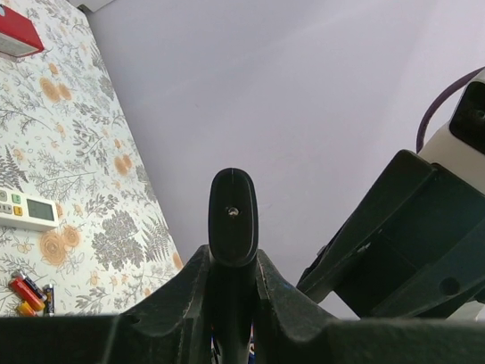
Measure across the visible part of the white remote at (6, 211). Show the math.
Physical span ≈ 3.7 cm
Edges: (5, 225), (10, 190)
Apparent span = √((10 - 5)² + (225 - 190)²) = 35 px
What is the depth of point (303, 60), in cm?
75.3
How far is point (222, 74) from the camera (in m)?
0.786
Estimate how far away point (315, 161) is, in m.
0.772
